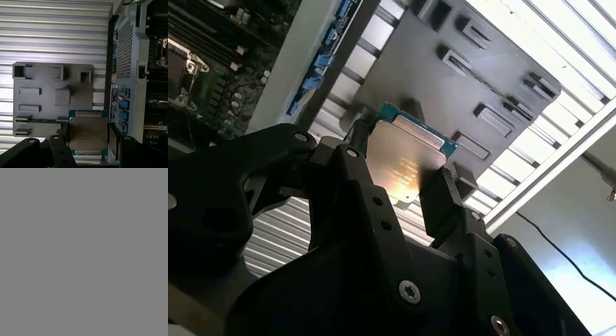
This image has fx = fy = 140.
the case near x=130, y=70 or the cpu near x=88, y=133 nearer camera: cpu
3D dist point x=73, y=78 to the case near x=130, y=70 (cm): 17
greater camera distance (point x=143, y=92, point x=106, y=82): point x=106, y=82
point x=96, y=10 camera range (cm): 38
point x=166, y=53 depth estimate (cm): 37
